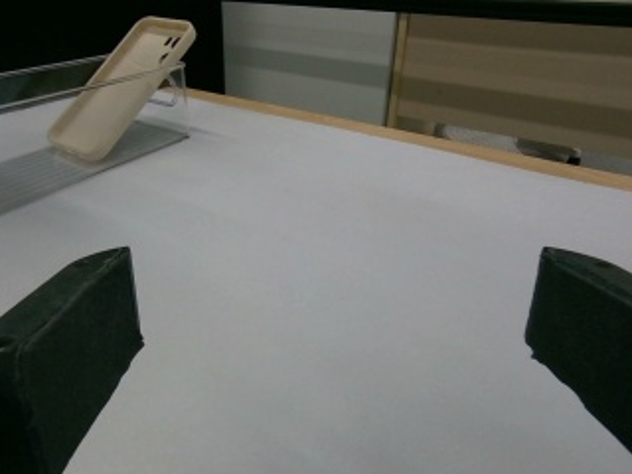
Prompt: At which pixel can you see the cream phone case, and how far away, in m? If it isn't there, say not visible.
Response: (x=121, y=87), 0.379 m

